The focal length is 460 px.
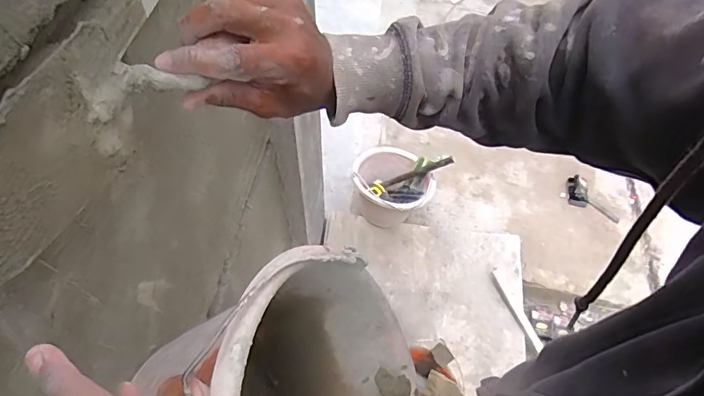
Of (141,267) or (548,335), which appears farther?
(548,335)

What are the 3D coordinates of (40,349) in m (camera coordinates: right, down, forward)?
(-0.148, 0.072, 0.220)

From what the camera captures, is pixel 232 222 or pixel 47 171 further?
pixel 232 222

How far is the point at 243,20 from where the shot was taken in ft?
0.945

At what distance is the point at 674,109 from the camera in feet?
0.986

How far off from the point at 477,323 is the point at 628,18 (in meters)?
1.096

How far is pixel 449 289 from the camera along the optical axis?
52.50 inches

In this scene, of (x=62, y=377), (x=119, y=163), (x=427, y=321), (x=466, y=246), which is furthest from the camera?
(x=466, y=246)

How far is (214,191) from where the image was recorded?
0.627 m

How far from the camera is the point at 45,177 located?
231mm

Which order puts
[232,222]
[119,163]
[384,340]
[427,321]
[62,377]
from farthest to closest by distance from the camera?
1. [427,321]
2. [232,222]
3. [384,340]
4. [119,163]
5. [62,377]

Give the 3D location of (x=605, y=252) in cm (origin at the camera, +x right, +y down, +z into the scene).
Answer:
(79.1, 16.9, 144.4)

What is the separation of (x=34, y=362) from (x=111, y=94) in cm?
14.5

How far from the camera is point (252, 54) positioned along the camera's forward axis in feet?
0.956

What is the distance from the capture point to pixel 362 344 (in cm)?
43.0

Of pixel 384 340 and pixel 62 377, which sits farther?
pixel 384 340

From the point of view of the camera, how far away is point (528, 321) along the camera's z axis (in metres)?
1.303

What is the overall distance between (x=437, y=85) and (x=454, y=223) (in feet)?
3.707

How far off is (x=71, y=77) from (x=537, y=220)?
1.472 m

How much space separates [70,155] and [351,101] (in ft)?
0.633

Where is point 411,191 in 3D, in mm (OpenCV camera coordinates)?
(174, -17, 1347)

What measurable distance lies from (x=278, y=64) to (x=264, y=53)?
0.011m

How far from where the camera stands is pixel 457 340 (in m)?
1.260
